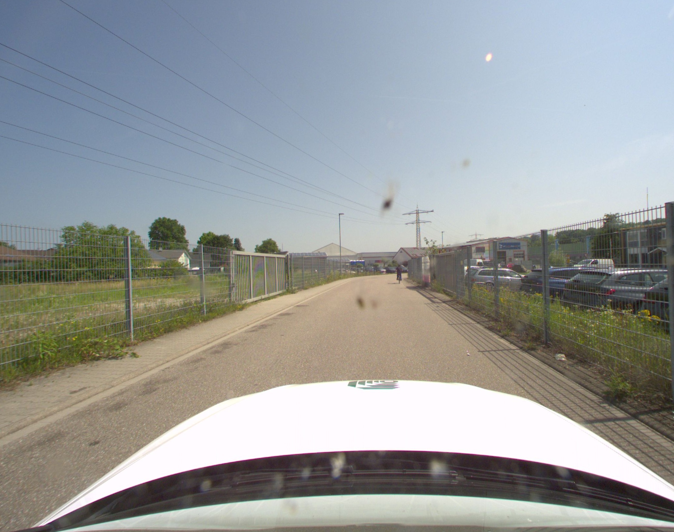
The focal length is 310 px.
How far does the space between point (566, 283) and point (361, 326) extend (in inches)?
173

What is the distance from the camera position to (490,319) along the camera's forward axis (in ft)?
24.6

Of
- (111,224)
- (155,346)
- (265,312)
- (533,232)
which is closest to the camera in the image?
(533,232)

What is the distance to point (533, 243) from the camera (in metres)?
5.65

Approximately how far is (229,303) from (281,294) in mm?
5582

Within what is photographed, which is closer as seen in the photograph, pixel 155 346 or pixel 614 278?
pixel 614 278

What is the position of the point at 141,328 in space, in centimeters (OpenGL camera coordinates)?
(-410, -132, -703)

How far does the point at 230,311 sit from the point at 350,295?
22.1 feet

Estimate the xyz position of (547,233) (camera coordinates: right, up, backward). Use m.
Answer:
(3.84, 0.59, -5.24)

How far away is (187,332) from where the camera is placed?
24.1ft

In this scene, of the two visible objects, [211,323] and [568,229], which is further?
[211,323]

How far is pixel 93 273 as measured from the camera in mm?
35285

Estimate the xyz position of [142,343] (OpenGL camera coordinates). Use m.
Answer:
(-3.71, -1.47, -6.42)

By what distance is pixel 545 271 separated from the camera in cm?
531

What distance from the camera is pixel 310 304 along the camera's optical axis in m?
12.2

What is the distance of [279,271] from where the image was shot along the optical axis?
53.7 ft

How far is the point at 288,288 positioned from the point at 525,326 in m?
12.9

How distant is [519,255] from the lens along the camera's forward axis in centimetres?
630

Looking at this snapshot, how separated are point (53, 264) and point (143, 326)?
119 feet

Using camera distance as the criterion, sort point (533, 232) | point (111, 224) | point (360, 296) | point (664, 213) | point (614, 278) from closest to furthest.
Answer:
point (664, 213)
point (614, 278)
point (533, 232)
point (360, 296)
point (111, 224)

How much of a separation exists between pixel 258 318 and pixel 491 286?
21.6 feet

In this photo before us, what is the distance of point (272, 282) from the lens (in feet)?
50.2

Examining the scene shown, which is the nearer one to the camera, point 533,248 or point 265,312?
point 533,248
